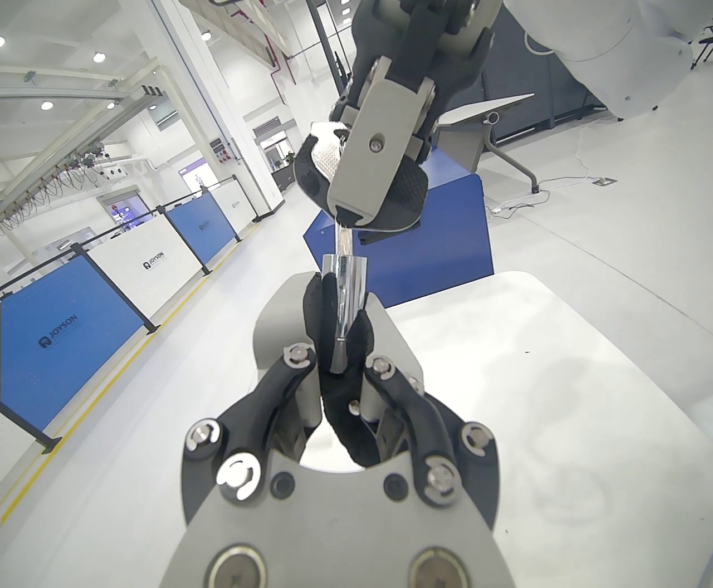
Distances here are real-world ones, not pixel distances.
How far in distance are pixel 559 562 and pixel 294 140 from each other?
8227mm

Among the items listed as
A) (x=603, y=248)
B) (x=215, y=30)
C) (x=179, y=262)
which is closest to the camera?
(x=603, y=248)

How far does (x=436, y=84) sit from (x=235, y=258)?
4.75 m

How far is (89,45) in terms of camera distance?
3.51 m

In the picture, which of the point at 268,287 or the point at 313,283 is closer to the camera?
the point at 313,283

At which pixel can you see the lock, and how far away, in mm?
(344, 290), 111 mm

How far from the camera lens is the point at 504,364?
403 mm

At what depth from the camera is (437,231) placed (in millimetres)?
592

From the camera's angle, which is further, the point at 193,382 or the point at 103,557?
the point at 193,382

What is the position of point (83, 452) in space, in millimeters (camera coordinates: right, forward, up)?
(-1772, 1684, -1055)

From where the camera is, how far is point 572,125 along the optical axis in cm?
318.1

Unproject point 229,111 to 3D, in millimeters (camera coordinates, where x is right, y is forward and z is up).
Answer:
(-2128, 4919, 3583)

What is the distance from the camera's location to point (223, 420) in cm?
7.6

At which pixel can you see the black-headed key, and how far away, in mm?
(406, 192), 120 mm

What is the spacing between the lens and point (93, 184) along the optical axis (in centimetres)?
467.7

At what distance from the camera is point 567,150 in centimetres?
262.8

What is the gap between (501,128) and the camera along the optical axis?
347.9cm

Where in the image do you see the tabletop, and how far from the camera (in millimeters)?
(556, 391), 340 millimeters

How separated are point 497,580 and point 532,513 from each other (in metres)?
0.31

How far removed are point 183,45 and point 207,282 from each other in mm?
3744
